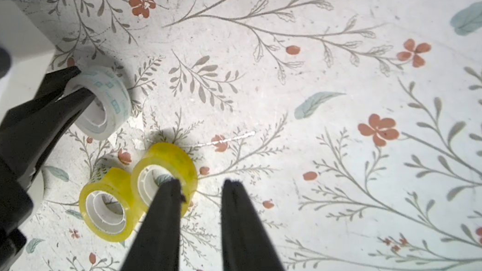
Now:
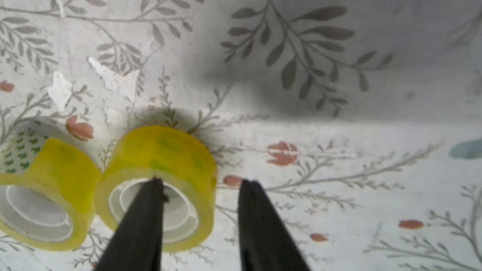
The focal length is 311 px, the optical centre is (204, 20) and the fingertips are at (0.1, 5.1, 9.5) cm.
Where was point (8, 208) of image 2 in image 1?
[95, 216]
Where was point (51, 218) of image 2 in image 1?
[117, 219]
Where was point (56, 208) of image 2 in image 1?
[119, 208]
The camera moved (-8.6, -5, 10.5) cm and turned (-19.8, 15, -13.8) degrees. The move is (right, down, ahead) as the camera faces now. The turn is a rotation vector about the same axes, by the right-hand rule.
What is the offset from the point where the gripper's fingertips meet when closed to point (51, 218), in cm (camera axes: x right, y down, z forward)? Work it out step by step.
In image 1: (117, 219)
Lens distortion: small
Corrected for the turn = (117, 219) rotated by (19.8, -15, 13.8) degrees = (6, 72)
Parallax in y = 72 − 218 = -146 px
Pixels from centre = 72 − 20 = 52 px
Depth = (focal length × move down − pixels from centre × move ahead) ÷ parallax = (311 × (-5) − 52 × 10.5) ÷ (-146) = (-1555 − 546) ÷ (-146) = -2101 ÷ (-146) = 14.4 cm
Right of the camera ≈ -7.2 cm
Down from the camera ≈ 8.6 cm
From the fingertips = (right, down, depth) − fingertips = (-7.2, 8.6, 14.4) − (0.1, 5.1, 9.5) = (-7.3, 3.5, 4.9) cm
Would the fingertips close on that exact spot? no
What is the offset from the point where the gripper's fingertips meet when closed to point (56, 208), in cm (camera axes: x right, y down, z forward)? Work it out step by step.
In image 1: (119, 208)
Lens distortion: small
Corrected for the turn = (119, 208) rotated by (19.8, -15, 13.8) degrees = (9, 63)
Parallax in y = 63 − 208 = -145 px
Pixels from centre = 63 − 20 = 43 px
Depth = (focal length × move down − pixels from centre × move ahead) ÷ parallax = (311 × (-5) − 43 × 10.5) ÷ (-145) = (-1555 − 451.5) ÷ (-145) = -2006.5 ÷ (-145) = 13.8 cm
Right of the camera ≈ -6.6 cm
Down from the camera ≈ 7.8 cm
From the fingertips = (right, down, depth) − fingertips = (-6.6, 7.8, 13.8) − (0.1, 5.1, 9.5) = (-6.7, 2.7, 4.3) cm
Would the fingertips close on that exact spot? no
